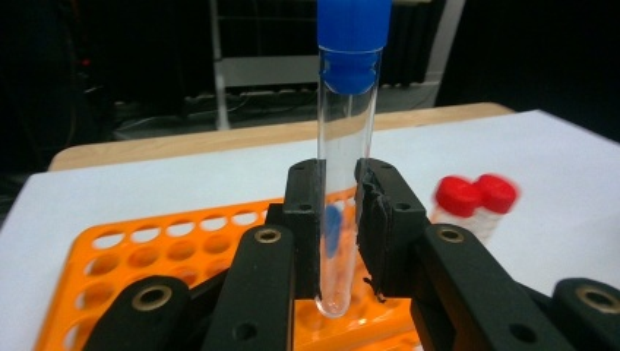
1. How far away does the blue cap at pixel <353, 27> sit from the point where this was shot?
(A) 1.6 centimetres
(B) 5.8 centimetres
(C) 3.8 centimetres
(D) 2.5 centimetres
B
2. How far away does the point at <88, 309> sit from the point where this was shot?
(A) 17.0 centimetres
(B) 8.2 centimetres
A
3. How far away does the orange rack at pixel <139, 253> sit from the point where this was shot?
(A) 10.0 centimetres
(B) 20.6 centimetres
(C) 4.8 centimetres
B
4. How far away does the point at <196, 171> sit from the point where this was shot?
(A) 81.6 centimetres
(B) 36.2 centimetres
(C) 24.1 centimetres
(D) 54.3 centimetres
B
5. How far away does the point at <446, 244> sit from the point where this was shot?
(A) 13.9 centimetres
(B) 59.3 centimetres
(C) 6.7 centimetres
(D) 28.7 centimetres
C
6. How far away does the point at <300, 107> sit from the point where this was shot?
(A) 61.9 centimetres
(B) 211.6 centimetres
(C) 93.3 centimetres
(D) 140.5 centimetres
B
